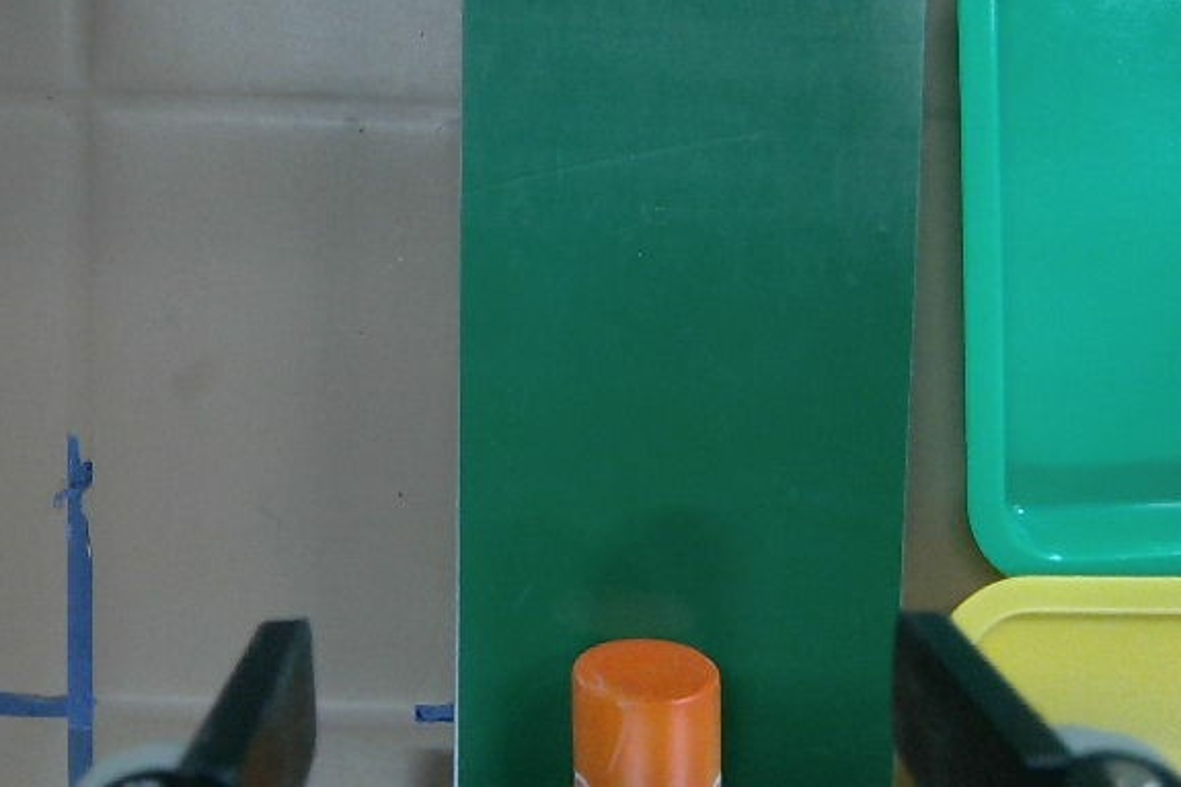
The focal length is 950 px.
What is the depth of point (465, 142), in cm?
30.4
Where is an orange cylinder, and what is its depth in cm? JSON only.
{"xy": [645, 716], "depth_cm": 27.4}
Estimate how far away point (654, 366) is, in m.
0.310
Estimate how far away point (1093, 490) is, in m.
0.382
